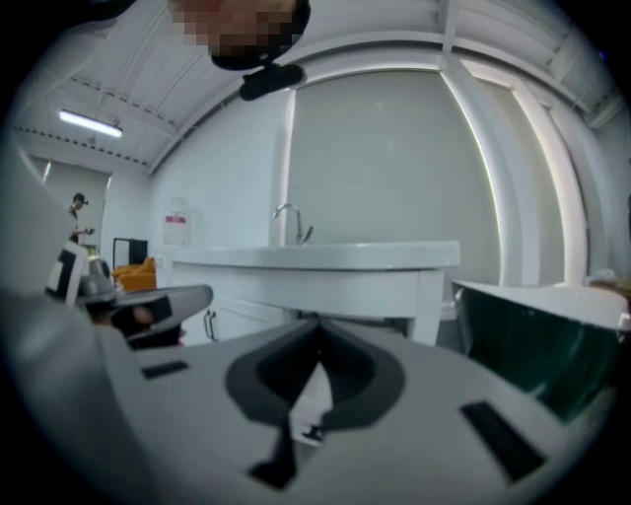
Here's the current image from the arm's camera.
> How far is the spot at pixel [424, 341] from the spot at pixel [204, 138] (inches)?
100.8 in.
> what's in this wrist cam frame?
A fisheye view over a gray gripper with a white sink counter and faucet ahead, a dark green glossy container on the right, large covered windows behind, and a person in the far left background.
